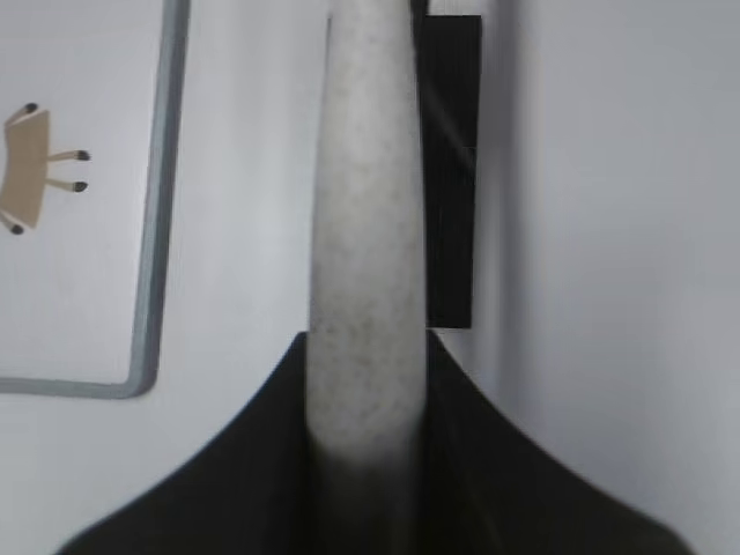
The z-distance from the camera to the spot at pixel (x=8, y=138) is 11.6 inches.
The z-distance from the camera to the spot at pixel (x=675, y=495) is 10.8 inches.
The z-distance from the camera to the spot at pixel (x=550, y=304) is 11.0 inches.
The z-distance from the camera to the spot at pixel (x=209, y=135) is 11.6 inches.
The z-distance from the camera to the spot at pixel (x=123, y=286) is 11.3 inches.
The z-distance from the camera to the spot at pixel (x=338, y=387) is 3.4 inches.
